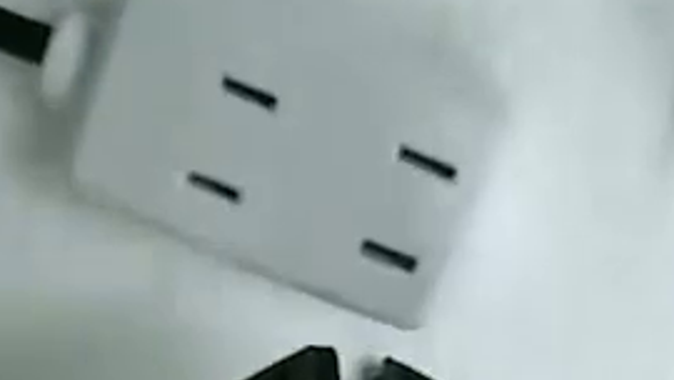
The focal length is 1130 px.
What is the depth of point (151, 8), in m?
0.156
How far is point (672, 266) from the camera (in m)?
0.157
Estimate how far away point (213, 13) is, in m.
0.156
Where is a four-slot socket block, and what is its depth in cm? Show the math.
Location: (283, 158)
Opposite edges: (96, 49), (472, 198)
Size in the image = √((472 - 96)² + (198 - 49)²) = 404 px
Real size ≈ 5.6 cm
Distance = focal length · real size / size in the image = 1130 · 5.6 / 404 = 15.7 cm
